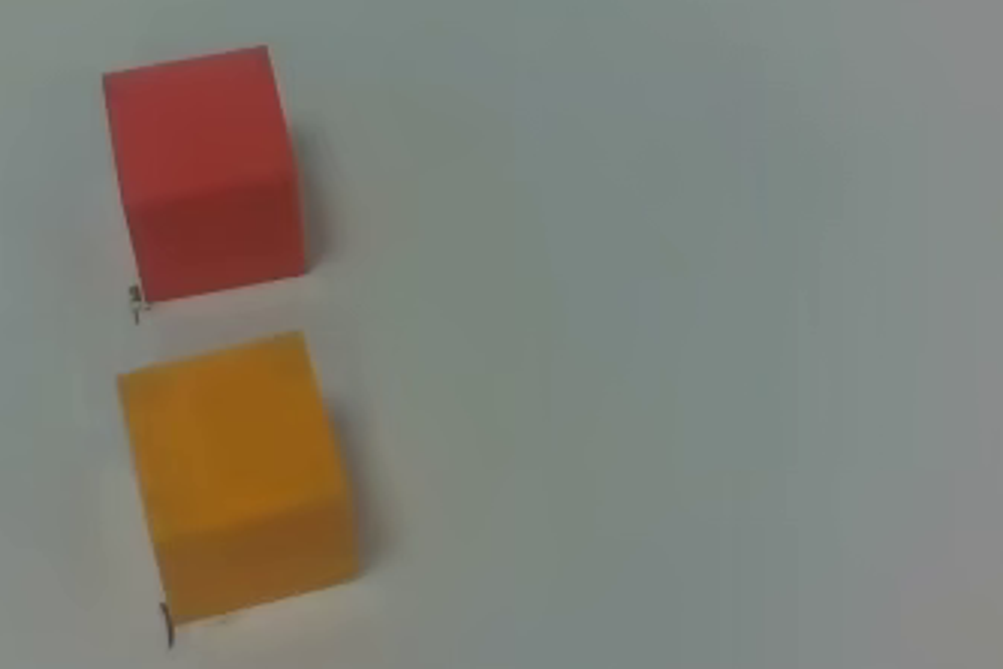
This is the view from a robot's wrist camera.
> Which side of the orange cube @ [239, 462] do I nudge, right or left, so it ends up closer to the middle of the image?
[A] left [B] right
A
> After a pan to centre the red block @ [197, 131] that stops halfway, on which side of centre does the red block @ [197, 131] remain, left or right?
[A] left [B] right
A
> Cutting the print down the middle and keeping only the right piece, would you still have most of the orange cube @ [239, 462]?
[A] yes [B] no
B
